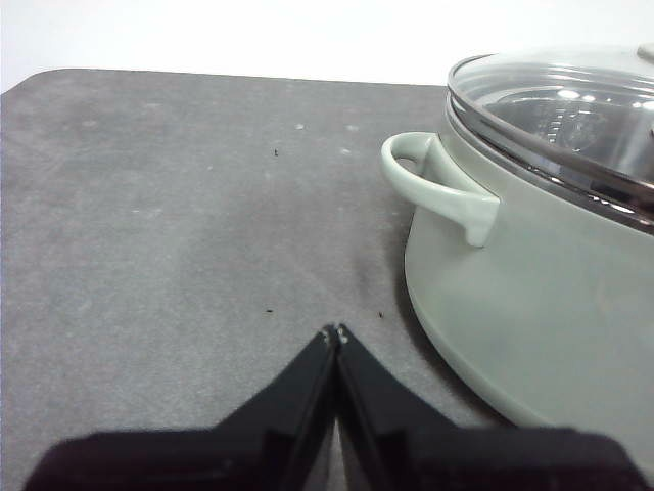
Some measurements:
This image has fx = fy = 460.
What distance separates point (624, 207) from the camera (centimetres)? 16 centimetres.
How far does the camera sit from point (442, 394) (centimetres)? 26 centimetres.
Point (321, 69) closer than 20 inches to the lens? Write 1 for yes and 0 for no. 0
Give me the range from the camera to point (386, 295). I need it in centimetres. 33 centimetres.
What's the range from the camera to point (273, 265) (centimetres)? 34 centimetres.
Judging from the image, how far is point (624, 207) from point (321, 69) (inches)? 25 inches.
